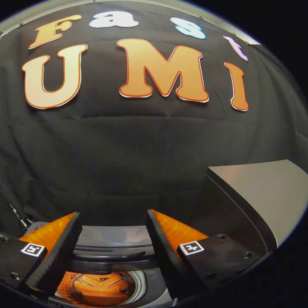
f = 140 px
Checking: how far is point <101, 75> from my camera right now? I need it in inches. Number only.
16.3
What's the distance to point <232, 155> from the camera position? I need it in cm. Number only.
68.5
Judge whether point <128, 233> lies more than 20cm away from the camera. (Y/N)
Y
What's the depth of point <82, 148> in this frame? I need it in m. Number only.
0.507
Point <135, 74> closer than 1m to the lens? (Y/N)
Y
